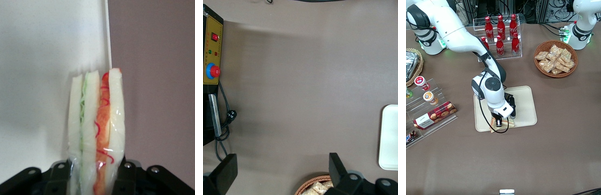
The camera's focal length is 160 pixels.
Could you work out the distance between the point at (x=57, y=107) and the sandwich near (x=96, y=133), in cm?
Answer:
8.5 cm
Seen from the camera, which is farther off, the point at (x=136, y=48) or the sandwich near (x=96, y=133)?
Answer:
The point at (x=136, y=48)
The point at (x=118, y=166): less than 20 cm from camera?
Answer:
Yep
